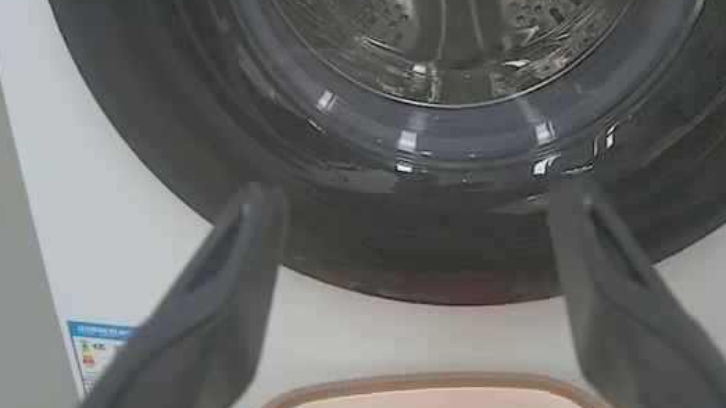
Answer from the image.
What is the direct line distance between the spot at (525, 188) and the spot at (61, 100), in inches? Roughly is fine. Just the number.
12
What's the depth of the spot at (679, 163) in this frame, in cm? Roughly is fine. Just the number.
41
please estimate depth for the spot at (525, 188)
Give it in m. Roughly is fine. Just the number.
0.45
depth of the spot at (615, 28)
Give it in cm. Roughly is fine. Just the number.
41
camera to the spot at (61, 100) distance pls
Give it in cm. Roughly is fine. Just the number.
45
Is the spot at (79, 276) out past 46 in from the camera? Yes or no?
No
